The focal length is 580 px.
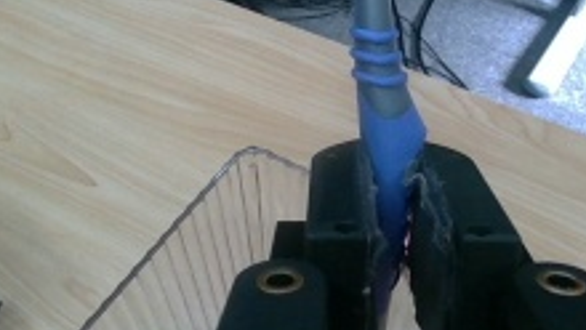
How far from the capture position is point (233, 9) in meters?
0.467

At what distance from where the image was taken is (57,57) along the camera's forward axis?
423 millimetres

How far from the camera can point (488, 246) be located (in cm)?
7.4

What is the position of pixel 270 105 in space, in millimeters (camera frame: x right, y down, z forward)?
(-14, -40, 385)

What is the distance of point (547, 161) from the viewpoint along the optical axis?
34.6cm

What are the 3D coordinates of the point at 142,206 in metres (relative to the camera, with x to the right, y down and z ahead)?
(-0.083, 0.023, 0.327)

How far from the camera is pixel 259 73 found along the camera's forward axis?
41.0 centimetres

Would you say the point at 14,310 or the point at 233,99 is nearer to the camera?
the point at 14,310

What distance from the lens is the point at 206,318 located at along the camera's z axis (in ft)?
0.700

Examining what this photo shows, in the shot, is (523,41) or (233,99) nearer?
(233,99)

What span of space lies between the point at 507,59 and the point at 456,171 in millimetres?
1459

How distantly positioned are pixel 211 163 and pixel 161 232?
2.17 inches

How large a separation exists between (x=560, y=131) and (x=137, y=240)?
26.8cm

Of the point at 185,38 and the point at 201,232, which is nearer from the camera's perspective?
the point at 201,232

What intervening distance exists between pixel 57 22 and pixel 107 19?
3.8cm

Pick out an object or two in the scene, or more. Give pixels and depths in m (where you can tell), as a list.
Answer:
- clear plastic container [190, 248]
- metal utensil [382, 110]: 0.094 m

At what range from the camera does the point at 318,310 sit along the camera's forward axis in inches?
2.66

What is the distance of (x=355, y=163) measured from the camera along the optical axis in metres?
0.096
